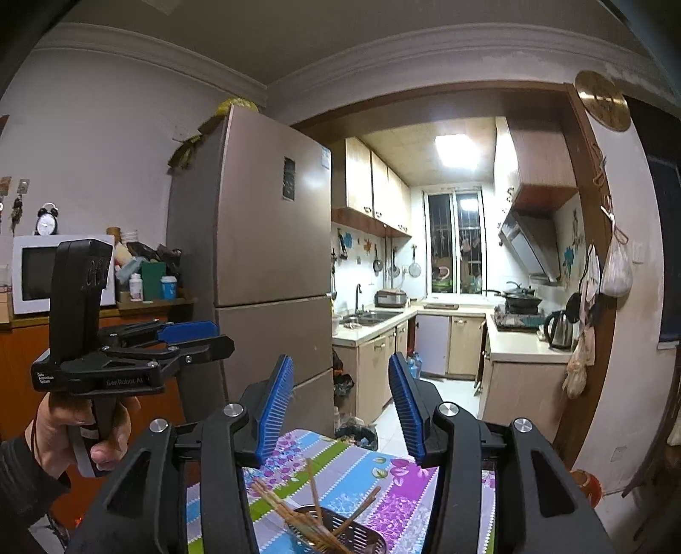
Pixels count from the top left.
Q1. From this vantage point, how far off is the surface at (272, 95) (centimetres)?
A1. 142.4 centimetres.

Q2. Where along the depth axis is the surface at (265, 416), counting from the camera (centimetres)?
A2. 8.1 centimetres.

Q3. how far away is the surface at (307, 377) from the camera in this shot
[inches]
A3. 40.9 inches.

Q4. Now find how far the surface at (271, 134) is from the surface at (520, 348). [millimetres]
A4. 1552 millimetres.

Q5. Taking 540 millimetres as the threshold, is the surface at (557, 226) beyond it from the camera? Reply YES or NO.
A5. YES.

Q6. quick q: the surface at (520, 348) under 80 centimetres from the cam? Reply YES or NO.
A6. NO.

